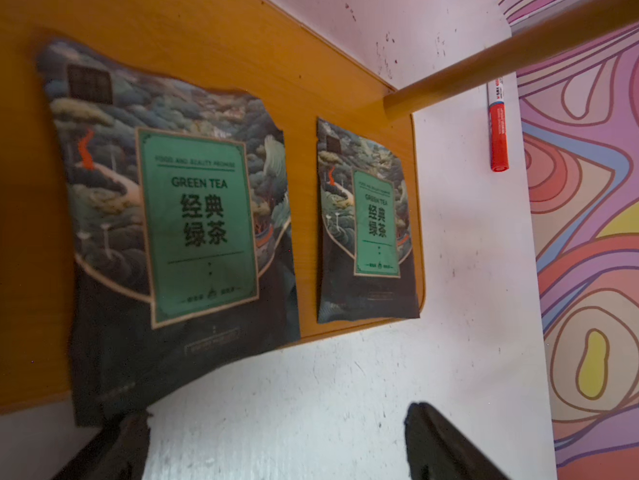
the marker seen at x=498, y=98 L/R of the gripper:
Right.
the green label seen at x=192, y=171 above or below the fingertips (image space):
Above.
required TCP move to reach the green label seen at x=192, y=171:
Left: 3 centimeters / up: 6 centimeters / forward: 3 centimeters.
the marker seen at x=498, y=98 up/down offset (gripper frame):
Up: 5 centimeters.
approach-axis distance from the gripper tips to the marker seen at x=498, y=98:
34 centimeters.
